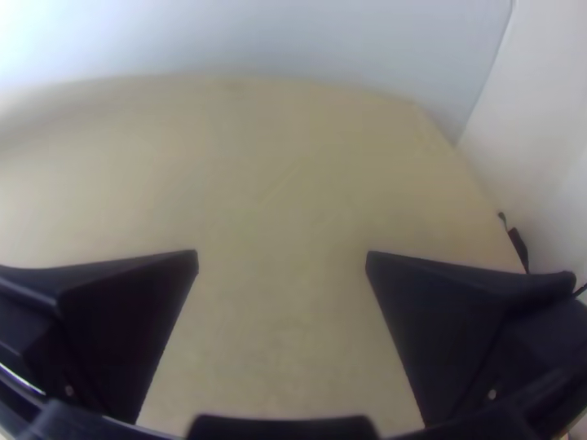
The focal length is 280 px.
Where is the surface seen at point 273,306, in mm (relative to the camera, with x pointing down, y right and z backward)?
(57, -13, -177)

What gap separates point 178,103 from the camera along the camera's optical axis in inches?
11.94

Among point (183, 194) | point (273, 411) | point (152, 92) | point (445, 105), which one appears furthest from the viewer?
point (445, 105)

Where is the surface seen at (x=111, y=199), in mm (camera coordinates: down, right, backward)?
(-14, -155, -203)

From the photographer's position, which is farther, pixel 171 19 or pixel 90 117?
pixel 171 19

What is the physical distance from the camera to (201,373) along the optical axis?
141 millimetres

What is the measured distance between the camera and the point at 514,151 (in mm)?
724

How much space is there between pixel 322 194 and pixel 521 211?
1388 millimetres

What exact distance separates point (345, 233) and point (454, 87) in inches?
22.87

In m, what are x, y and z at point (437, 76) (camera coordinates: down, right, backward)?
(-0.321, 0.338, -0.522)

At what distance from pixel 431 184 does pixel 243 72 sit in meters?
0.407

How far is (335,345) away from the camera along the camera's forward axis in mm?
167

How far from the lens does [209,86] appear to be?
1.115 feet

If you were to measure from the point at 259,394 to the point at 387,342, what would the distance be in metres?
0.090

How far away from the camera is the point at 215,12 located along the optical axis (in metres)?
0.379

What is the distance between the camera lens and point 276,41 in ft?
1.453

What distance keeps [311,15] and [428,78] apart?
0.310m

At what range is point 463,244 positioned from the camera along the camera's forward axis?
0.773ft

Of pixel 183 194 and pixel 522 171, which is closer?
pixel 183 194

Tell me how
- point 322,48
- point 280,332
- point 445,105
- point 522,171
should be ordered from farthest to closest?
point 522,171
point 445,105
point 322,48
point 280,332

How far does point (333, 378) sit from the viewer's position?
0.501 ft

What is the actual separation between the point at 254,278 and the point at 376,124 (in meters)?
0.264

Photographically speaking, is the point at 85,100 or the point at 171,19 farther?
the point at 171,19
